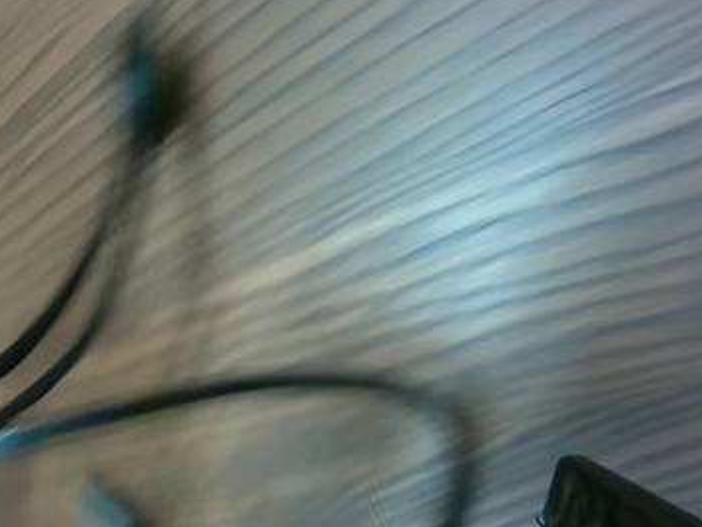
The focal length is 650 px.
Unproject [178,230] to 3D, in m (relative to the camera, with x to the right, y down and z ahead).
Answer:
(-0.061, -0.012, 0.223)

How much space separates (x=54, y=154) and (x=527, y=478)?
19.8 centimetres

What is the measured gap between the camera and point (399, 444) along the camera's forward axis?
204 millimetres

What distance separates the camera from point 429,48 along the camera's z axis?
20.1cm

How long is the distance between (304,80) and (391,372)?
0.319 ft

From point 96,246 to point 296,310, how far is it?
8.2 centimetres

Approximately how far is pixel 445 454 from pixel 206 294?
0.301 feet

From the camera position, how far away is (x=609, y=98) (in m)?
0.189

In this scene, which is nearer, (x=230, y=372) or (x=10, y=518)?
(x=230, y=372)

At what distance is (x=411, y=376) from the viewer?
0.664 ft

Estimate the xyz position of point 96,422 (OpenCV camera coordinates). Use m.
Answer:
(-0.095, 0.060, 0.232)

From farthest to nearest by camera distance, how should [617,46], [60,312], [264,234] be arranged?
[60,312]
[264,234]
[617,46]

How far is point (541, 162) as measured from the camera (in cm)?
19.4

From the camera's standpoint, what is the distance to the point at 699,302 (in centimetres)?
18.4

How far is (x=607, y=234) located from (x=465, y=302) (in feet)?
0.136

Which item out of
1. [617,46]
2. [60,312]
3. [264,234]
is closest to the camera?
[617,46]

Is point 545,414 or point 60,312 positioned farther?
point 60,312

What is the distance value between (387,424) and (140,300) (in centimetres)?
9.7

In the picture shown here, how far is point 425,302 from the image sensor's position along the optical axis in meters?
0.202

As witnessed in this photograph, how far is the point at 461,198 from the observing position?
0.199m

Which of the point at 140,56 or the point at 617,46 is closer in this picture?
the point at 617,46

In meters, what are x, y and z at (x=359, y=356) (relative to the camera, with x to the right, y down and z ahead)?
(0.002, 0.029, 0.207)

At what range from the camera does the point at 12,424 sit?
9.54 inches
